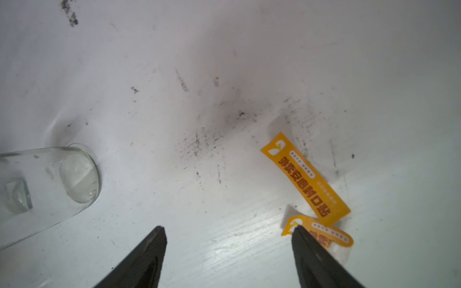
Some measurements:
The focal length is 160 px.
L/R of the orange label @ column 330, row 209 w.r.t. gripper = right
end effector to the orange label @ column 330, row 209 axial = 0.020 m
